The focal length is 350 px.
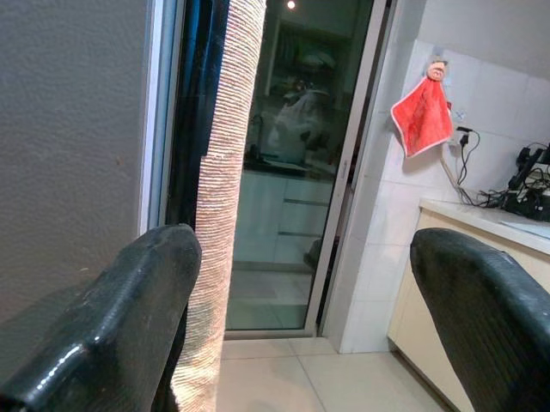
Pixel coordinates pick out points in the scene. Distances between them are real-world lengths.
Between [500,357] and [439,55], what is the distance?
4.318 feet

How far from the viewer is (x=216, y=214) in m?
0.15

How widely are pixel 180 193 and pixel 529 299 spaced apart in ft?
0.40

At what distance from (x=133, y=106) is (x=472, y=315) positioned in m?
0.12

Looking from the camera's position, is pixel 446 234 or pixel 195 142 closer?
pixel 446 234

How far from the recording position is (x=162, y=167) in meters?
0.14

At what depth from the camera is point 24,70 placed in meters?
0.12

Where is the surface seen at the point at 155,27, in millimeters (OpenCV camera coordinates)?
(-43, -64, 124)

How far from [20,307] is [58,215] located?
40mm

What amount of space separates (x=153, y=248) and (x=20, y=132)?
81 millimetres

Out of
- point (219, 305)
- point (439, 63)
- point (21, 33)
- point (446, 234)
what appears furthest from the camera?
point (439, 63)

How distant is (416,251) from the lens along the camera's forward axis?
9.8cm

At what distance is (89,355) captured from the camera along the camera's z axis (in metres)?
0.05

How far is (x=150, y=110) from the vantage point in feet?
0.43

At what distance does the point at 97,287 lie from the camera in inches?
2.55

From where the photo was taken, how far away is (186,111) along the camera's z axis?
0.446 feet

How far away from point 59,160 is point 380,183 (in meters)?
1.21

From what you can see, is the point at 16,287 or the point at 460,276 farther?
the point at 16,287

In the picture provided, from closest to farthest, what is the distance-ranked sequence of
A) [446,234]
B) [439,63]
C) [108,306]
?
1. [108,306]
2. [446,234]
3. [439,63]

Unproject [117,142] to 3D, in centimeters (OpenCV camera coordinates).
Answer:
(-5.9, -2.4, 12.9)

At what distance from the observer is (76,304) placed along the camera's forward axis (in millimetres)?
61

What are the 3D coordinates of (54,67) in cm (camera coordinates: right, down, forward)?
(-7.5, -4.7, 11.7)

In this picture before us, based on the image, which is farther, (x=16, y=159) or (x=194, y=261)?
(x=16, y=159)
